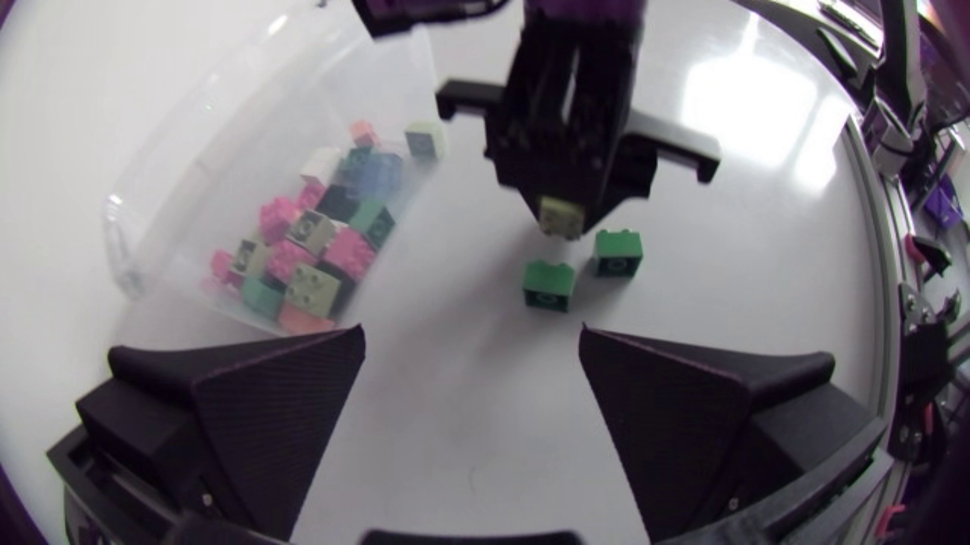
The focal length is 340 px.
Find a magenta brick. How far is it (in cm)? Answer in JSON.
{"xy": [349, 255], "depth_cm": 25.0}
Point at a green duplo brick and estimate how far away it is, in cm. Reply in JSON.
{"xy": [617, 256], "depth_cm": 20.9}
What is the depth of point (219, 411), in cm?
4.1
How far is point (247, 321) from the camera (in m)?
0.173
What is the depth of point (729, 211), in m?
0.236
